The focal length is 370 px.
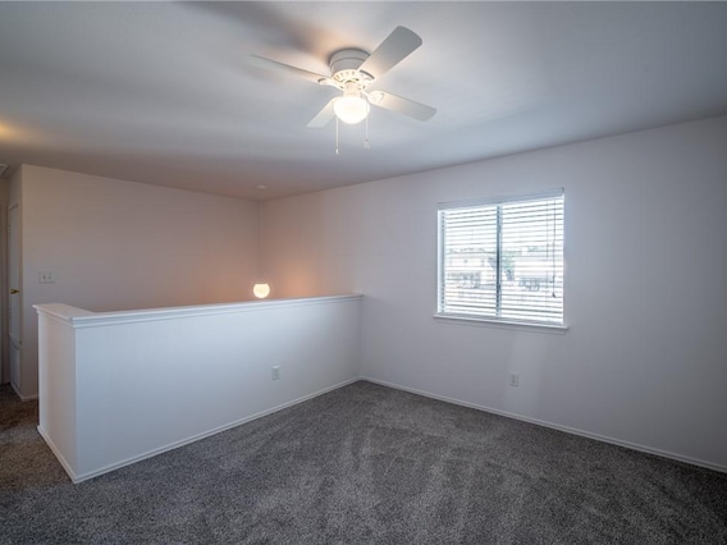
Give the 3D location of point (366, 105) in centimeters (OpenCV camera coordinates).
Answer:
(2, -81, 181)

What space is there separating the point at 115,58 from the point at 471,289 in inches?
125

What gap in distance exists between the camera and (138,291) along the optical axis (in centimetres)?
456

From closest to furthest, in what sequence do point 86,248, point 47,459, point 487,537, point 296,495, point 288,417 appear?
point 487,537
point 296,495
point 47,459
point 288,417
point 86,248

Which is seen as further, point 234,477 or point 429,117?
point 234,477

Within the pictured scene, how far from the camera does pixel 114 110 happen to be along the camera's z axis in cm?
248

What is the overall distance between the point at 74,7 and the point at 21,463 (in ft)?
9.36

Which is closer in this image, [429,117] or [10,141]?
[429,117]

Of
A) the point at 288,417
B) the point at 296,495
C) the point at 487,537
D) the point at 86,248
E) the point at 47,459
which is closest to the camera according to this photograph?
the point at 487,537

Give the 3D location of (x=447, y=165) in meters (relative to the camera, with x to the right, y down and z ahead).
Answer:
(0.85, -1.07, 3.74)

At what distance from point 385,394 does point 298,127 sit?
2.78 metres

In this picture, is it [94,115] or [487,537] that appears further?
[94,115]

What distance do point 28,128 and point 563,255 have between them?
425cm

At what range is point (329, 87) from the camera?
2145 mm

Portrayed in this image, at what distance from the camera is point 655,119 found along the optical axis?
2.54 m

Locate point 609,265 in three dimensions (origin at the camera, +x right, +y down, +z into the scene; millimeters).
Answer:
(1932, -55, 2885)

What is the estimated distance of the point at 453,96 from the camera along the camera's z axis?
2250 mm

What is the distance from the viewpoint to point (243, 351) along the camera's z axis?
3.30m

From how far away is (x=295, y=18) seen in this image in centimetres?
156

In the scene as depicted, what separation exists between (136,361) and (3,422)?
176cm

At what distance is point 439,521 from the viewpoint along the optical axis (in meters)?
2.00

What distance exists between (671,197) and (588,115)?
0.88 meters

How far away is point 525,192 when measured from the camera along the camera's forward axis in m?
3.29
